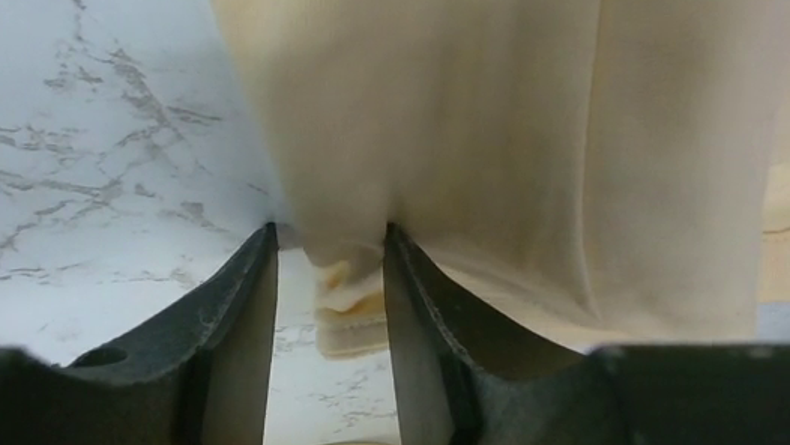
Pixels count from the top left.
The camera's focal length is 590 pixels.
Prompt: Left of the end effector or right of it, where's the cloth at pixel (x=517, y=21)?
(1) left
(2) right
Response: 2

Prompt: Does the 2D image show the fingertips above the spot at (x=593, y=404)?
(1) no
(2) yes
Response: 2

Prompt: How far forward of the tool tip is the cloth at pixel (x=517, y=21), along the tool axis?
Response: 15 mm

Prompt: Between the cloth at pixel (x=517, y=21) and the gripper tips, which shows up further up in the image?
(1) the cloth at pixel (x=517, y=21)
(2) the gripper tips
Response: 1

